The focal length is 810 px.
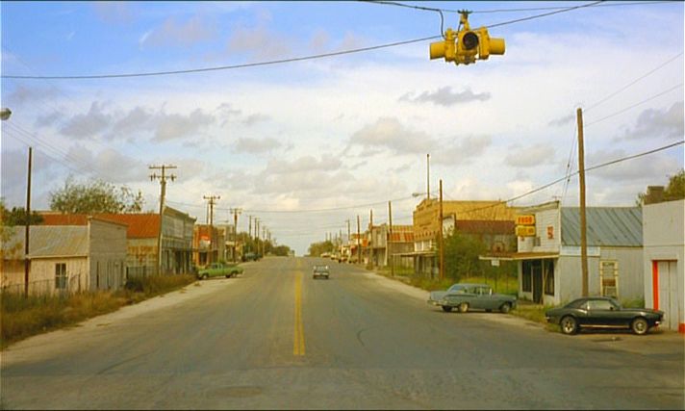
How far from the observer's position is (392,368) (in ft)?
55.5

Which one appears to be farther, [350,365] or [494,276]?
[494,276]

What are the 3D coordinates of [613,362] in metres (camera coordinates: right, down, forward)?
(6.26, 3.63, 18.78)

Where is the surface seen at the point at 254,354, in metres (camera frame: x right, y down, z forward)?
(-2.12, 3.60, 19.59)

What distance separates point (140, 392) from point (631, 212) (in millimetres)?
36994

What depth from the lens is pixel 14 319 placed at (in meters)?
27.7

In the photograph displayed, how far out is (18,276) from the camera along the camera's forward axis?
4644cm

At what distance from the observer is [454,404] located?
1217 cm

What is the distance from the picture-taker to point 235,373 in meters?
15.9

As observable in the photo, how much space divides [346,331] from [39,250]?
2680 centimetres

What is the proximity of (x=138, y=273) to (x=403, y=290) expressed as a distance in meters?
21.1

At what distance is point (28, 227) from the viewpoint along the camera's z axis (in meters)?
42.8

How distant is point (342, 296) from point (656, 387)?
1429 inches

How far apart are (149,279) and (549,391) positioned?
47361 mm

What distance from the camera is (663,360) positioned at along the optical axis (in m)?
19.5

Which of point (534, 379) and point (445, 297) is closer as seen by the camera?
point (534, 379)

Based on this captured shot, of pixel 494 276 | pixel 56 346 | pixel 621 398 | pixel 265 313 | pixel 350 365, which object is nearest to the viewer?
pixel 621 398

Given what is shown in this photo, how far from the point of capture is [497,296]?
39.0 meters

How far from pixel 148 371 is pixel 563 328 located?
16.3m

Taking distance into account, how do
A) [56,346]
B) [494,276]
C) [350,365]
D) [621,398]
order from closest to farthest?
[621,398]
[350,365]
[56,346]
[494,276]

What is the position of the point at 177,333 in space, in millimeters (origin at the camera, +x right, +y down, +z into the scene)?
(-5420, 4203, 26672)

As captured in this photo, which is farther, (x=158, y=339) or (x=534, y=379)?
(x=158, y=339)

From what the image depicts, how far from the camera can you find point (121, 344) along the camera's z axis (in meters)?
23.5
